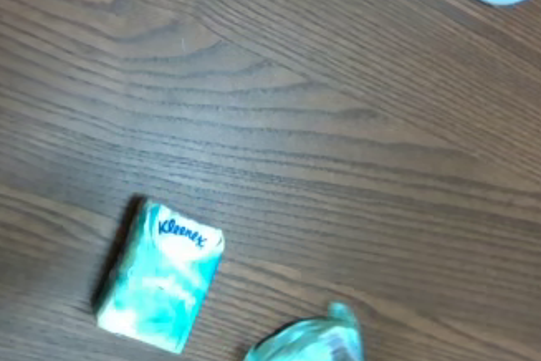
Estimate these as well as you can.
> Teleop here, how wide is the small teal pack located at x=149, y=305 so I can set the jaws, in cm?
Roughly 5.1 cm
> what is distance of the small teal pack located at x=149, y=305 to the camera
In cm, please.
Roughly 29.6 cm
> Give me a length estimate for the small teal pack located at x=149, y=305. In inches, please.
Roughly 2.8 in
